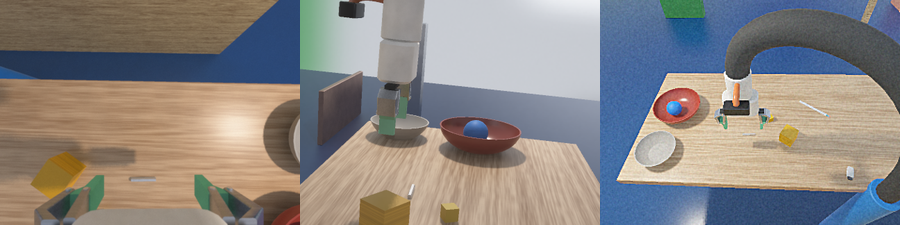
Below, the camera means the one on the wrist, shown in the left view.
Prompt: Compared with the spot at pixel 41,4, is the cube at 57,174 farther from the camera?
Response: no

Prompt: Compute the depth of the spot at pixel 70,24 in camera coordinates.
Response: 0.631 m

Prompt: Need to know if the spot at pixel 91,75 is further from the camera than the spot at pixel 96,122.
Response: yes

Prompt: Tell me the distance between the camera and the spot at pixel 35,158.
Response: 0.274 m

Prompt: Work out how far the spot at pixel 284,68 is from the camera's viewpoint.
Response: 0.891 m

